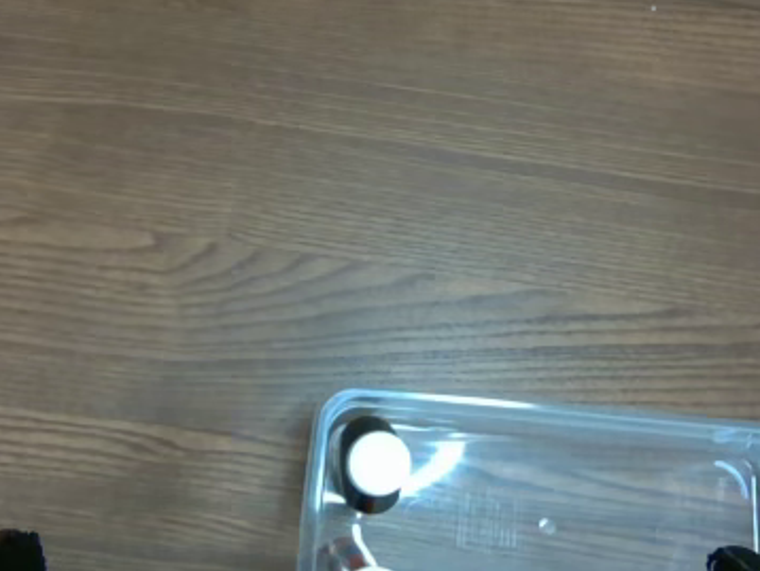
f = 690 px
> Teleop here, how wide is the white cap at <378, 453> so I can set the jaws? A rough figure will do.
~3 cm
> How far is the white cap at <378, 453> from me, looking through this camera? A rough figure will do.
~32 cm
